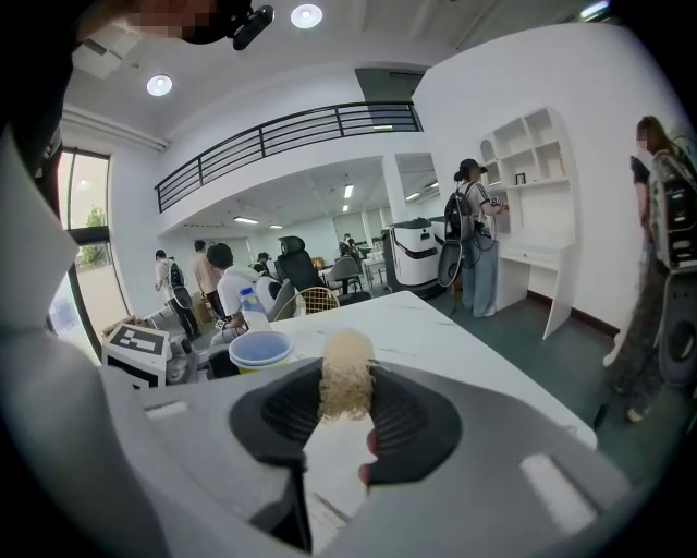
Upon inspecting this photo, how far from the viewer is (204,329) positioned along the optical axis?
2.796 m

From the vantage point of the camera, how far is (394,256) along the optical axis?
2.185 metres

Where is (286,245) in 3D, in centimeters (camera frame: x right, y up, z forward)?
(-50.1, 25.9, 125.0)

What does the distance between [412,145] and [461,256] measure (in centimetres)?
247.8

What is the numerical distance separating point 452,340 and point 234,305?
4.040ft

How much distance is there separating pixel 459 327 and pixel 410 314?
0.155 metres

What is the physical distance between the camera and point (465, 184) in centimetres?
123.9

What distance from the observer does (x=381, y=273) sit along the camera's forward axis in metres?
3.274

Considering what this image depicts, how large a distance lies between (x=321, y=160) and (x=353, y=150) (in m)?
0.568

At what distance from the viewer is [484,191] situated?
1.107 meters

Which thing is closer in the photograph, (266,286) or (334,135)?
(266,286)

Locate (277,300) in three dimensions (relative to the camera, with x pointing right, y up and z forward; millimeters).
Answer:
(-520, -157, 1116)

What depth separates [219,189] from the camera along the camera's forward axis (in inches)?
92.71

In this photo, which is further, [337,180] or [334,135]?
[337,180]

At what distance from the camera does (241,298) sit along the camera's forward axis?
436 mm

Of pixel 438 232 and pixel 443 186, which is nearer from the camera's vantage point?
pixel 438 232

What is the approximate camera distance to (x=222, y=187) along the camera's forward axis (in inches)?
92.85

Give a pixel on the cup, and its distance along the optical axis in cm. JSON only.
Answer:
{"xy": [259, 352], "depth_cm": 19.1}
